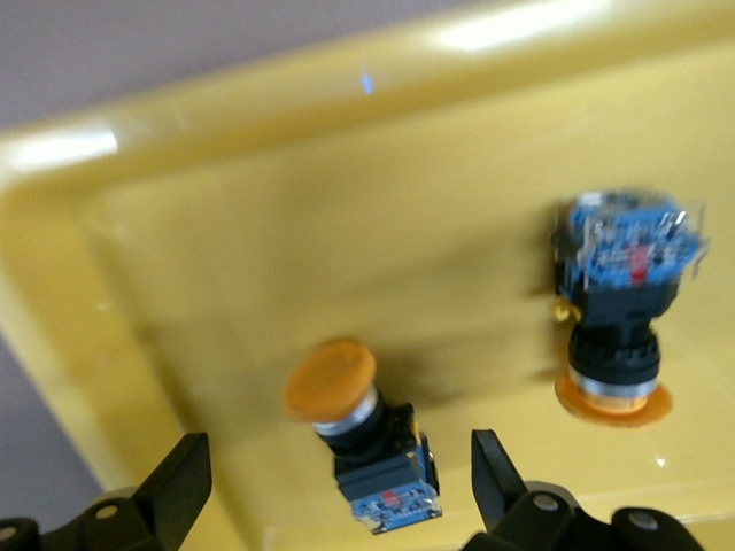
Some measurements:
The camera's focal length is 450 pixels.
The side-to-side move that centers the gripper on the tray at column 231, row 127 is thirty millimetres to the left.
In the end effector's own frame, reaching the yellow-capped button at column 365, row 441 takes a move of nine millimetres to the right, three millimetres down and three millimetres forward.
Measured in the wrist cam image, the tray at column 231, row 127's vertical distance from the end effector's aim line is one hundred seven millimetres up.
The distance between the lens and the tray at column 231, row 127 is one hundred twenty-nine millimetres.
